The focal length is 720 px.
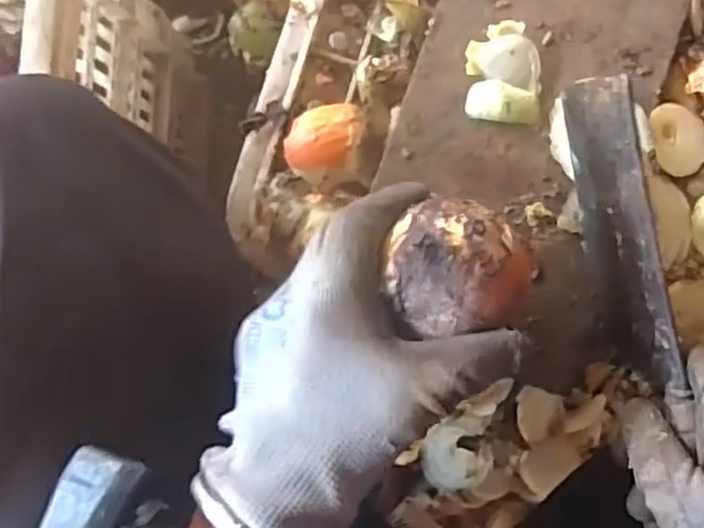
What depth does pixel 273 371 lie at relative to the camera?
0.312 metres

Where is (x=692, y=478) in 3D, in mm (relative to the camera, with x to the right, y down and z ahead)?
(141, 89, 286)

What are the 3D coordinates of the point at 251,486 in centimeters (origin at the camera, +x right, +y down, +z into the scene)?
(-3.3, 8.2, 30.3)

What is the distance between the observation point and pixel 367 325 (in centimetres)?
30.6

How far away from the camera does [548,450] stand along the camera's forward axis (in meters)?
0.577

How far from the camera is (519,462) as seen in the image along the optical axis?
0.579 m

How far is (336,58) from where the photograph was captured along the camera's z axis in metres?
0.420

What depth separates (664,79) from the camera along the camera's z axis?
37.6 cm

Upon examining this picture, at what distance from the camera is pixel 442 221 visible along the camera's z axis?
0.306 metres

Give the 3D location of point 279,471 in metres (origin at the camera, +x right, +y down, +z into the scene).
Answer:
(-0.023, 0.077, 0.300)

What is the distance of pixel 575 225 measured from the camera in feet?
1.241

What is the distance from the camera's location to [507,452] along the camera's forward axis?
0.581m
